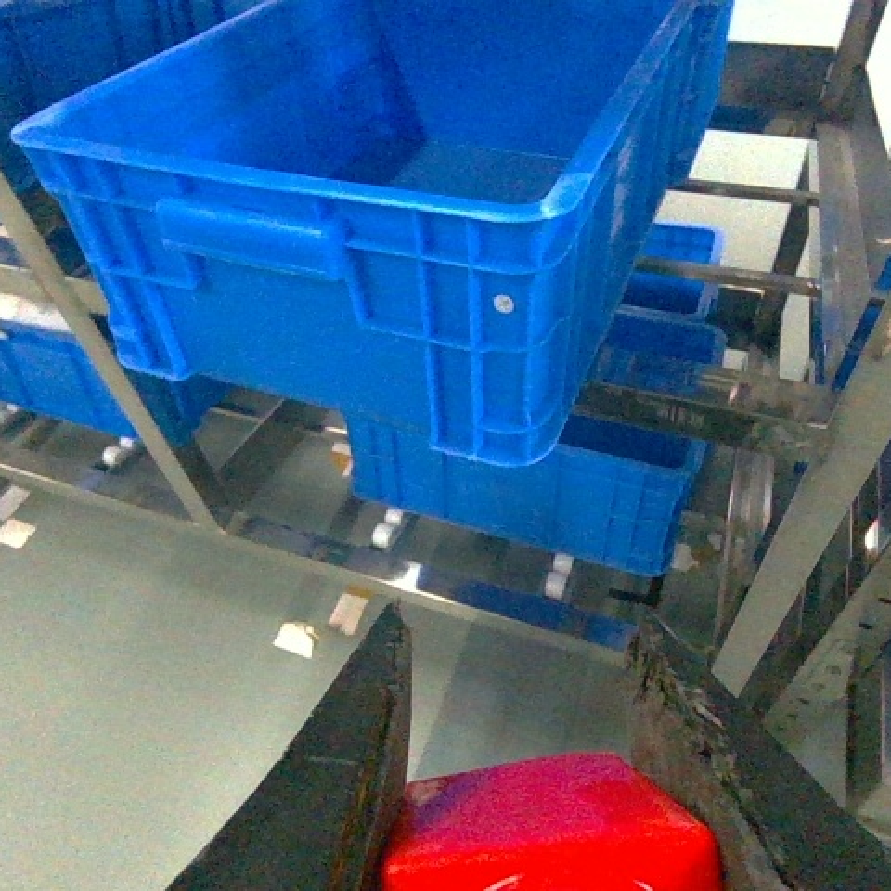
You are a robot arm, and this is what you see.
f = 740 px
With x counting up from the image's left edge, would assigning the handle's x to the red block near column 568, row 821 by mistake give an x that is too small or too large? Too small.
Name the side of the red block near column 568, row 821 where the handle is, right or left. Left.
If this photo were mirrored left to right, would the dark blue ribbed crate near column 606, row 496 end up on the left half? Yes.
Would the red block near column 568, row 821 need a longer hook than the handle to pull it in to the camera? No.
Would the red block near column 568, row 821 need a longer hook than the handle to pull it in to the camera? No.
